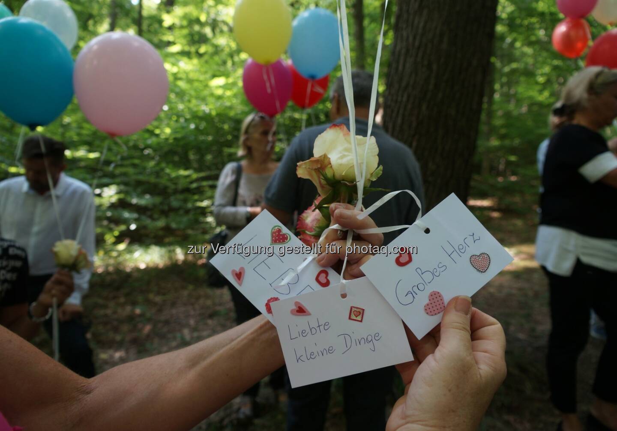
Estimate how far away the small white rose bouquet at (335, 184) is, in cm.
71.3
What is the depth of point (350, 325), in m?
0.702
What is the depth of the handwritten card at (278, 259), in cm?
75.7
